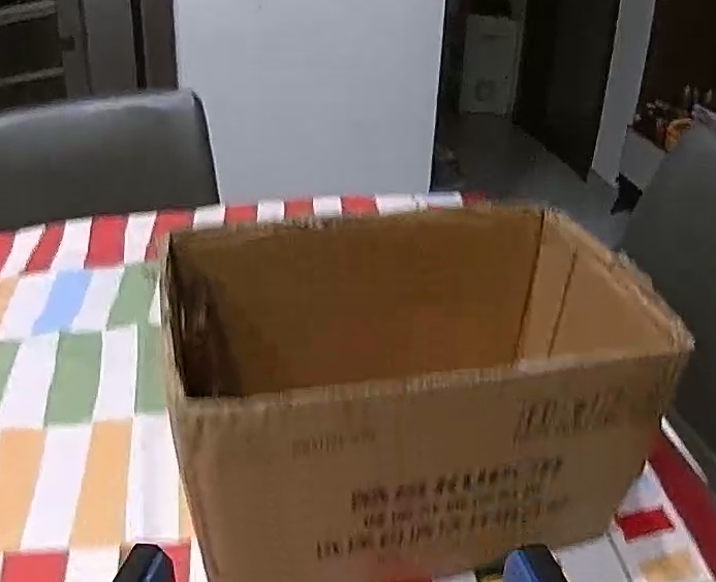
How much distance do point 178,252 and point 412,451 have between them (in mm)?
167

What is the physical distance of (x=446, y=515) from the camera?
10.99 inches

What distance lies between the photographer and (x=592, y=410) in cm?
26.2

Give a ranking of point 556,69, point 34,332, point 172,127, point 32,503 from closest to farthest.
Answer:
point 32,503 → point 34,332 → point 172,127 → point 556,69

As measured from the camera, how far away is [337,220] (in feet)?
1.142

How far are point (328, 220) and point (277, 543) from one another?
0.173 m

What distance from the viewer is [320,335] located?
382 mm

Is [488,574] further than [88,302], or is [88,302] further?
[88,302]

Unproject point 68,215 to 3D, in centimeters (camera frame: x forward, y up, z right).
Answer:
(74.5, 10.5, -36.3)

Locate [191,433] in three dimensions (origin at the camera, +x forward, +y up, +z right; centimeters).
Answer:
(21.5, -5.0, -5.9)

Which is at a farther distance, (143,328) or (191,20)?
(191,20)

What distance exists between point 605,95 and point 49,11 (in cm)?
269.9

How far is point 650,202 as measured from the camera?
814 millimetres

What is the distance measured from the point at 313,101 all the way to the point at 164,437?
115.1 cm

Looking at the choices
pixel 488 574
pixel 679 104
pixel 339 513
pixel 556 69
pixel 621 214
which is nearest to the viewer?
pixel 339 513

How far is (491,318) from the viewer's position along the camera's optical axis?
16.17 inches

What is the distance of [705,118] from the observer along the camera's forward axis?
2087 millimetres

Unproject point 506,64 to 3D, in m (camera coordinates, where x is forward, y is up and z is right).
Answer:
(3.424, 1.316, 0.844)

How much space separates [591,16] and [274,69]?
2.038 metres

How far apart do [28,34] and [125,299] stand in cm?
305.4

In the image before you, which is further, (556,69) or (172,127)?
(556,69)

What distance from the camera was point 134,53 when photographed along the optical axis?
134.2 cm

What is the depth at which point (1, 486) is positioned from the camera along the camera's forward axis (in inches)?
13.90
